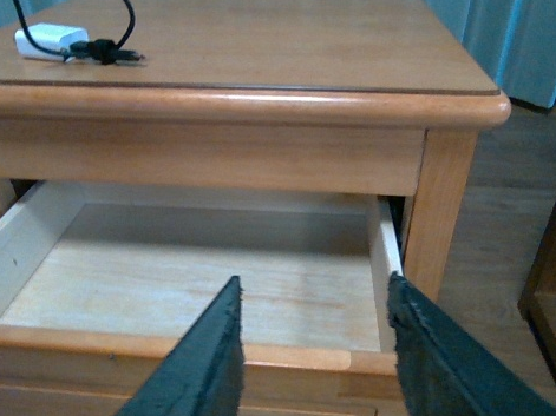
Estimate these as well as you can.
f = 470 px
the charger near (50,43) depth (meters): 0.393
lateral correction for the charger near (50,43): left
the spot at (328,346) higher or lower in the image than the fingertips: lower
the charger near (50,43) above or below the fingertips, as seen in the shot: above
